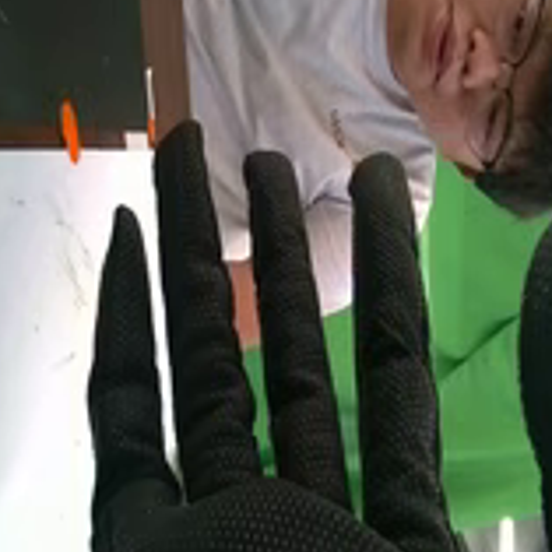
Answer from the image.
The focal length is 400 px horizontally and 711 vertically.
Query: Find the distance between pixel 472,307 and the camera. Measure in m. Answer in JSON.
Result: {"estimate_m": 1.368}
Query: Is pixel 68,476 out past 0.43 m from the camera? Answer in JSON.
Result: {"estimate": false}
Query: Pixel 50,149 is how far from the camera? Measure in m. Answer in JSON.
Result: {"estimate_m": 0.212}
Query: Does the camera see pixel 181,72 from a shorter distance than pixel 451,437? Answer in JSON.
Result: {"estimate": true}
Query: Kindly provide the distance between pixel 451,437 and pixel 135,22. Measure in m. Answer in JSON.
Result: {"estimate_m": 1.333}
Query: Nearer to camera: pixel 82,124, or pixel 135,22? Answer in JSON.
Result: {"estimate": "pixel 82,124"}
